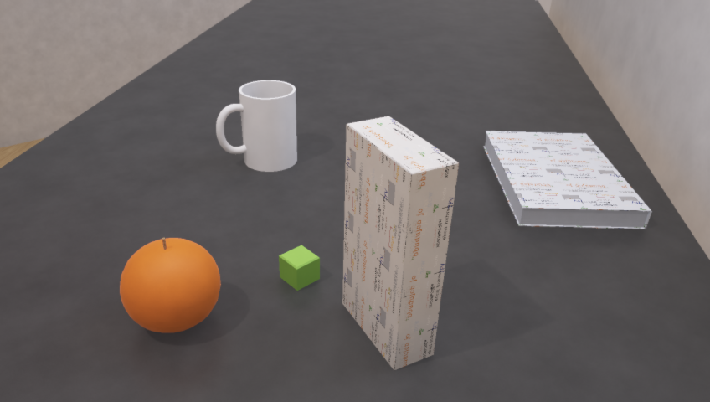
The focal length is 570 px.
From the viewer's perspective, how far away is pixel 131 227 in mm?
642

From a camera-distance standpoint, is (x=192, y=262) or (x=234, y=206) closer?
(x=192, y=262)

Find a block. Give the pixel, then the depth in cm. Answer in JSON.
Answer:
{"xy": [299, 267], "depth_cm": 54.2}

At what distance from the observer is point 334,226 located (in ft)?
2.15

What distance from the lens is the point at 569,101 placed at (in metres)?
1.03

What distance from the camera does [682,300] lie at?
0.56 m

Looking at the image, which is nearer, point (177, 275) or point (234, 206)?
point (177, 275)

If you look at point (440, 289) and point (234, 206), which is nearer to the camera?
point (440, 289)

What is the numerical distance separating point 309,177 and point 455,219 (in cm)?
20.3

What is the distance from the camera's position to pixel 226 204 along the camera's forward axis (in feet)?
2.27

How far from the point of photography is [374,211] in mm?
437

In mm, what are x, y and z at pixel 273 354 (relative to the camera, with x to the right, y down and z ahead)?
(-69, 129, 482)

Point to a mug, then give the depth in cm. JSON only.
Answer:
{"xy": [264, 126], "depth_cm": 73.4}

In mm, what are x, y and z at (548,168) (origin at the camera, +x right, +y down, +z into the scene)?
(251, -42, 741)

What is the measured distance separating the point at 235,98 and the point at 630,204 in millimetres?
652

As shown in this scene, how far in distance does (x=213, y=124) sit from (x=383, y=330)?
0.54 metres

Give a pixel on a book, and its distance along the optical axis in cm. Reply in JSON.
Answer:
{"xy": [563, 182], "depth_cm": 71.0}

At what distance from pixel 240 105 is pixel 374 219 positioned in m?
0.36

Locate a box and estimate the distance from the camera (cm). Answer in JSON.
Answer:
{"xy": [396, 236], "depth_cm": 41.5}

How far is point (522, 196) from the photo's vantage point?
0.68 m

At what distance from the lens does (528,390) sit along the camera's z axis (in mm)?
456
